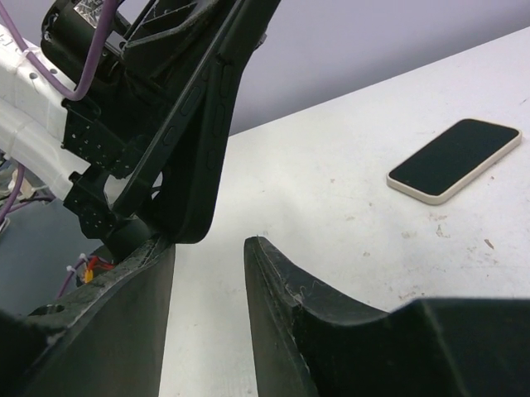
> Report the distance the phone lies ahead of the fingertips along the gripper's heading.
22.1 cm
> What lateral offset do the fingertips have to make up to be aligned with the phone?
right by 28.4 cm
